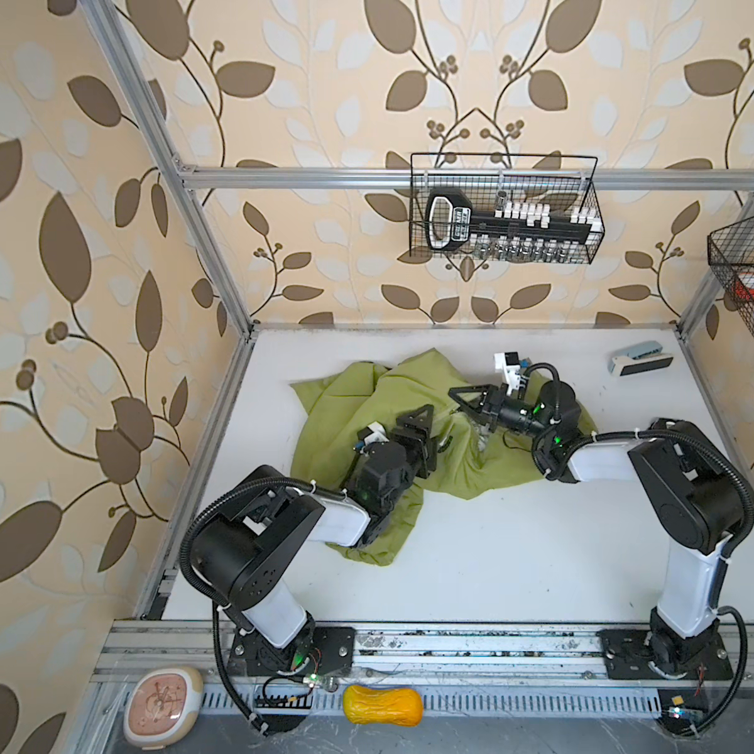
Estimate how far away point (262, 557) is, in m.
0.462
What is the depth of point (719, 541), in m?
0.541
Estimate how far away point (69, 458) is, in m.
0.690
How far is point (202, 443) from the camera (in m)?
1.069
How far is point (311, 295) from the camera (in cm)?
118.6
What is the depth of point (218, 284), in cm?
114.1
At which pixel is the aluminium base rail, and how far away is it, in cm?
(207, 650), 76.8 cm
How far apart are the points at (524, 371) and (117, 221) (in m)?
0.755
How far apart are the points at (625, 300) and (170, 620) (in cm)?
120.4
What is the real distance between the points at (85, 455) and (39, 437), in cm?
8.8
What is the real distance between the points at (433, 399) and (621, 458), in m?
0.369
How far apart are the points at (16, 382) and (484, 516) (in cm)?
76.1
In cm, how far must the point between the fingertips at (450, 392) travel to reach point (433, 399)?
3.7
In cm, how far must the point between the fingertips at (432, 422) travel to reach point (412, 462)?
12.5
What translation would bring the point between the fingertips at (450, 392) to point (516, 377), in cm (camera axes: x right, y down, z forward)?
12.4, -2.7, 0.3
